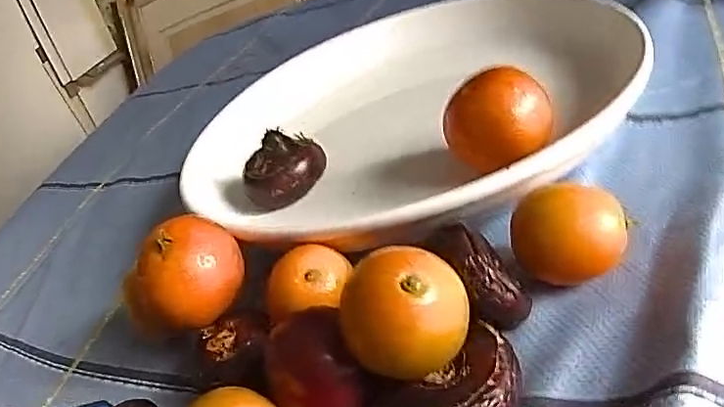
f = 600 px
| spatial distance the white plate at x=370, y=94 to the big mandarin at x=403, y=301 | 25 cm |
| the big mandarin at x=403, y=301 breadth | 4 cm |
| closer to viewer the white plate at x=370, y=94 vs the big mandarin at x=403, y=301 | The big mandarin |
